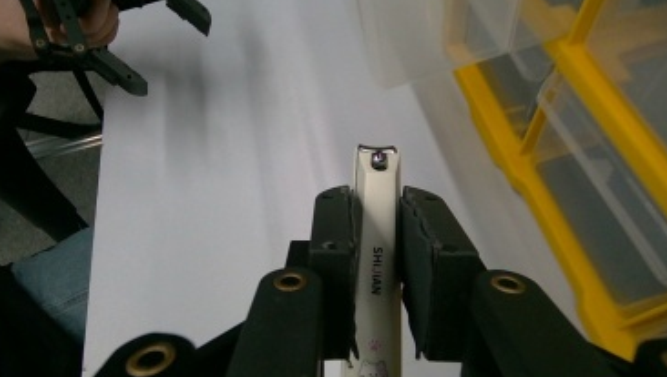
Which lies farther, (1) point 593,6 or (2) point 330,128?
(2) point 330,128

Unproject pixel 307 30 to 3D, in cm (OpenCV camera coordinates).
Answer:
(-2.8, -16.6, 41.5)

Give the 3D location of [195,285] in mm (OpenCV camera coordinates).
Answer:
(-101, 71, 290)

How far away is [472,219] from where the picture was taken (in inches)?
11.16

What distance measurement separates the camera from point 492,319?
0.06 m

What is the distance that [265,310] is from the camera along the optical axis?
61 millimetres

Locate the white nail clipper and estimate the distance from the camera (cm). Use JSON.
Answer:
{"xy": [376, 244], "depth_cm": 9.2}

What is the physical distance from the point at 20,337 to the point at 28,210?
9.79 inches

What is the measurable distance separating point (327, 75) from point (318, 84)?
0.044ft

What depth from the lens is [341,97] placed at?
0.36 m

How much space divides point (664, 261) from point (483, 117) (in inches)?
6.28

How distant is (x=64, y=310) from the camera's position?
1.388ft

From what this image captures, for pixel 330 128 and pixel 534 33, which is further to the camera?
pixel 330 128

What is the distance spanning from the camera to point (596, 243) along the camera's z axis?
221 millimetres

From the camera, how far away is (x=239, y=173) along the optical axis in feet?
1.10

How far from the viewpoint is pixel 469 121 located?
0.33 m

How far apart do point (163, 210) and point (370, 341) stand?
0.28 m
